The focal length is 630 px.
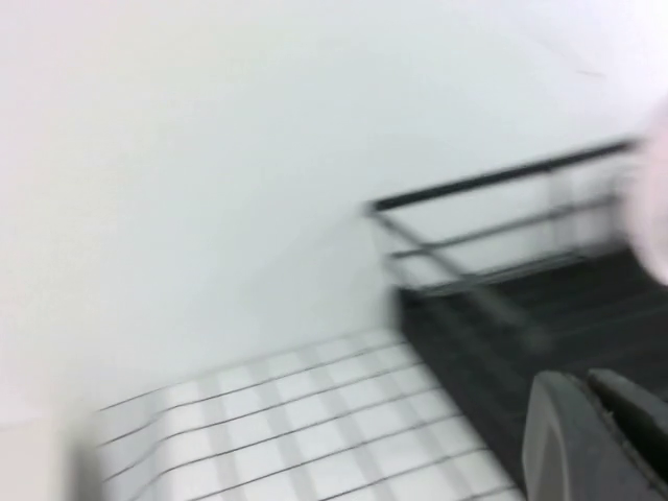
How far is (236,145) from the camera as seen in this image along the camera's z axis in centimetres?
51.5

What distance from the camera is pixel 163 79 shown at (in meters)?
0.481

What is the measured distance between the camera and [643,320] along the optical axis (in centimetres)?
55.2

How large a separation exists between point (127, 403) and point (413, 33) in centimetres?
39.9

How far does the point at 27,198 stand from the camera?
1.582 feet

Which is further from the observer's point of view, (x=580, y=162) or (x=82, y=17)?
(x=580, y=162)

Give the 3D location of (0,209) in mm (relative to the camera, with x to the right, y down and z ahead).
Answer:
(-251, -35, 479)

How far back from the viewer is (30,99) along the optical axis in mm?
459

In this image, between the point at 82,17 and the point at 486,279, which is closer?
the point at 82,17

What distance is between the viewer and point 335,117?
53.3 cm

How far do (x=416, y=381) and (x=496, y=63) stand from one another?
286mm

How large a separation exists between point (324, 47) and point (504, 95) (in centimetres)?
17.6

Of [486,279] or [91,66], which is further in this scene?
[486,279]

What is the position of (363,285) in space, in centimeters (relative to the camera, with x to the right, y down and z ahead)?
(2.6, 2.8, 59.8)

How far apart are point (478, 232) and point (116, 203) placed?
1.092ft

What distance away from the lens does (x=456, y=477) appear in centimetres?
42.2

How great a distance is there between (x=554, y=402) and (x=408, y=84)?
18.68 inches

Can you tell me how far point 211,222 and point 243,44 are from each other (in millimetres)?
145

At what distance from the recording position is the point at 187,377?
576 mm

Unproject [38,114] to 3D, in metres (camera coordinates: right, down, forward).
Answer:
(-0.216, -0.103, 0.464)

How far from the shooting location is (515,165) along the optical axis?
60.4 cm
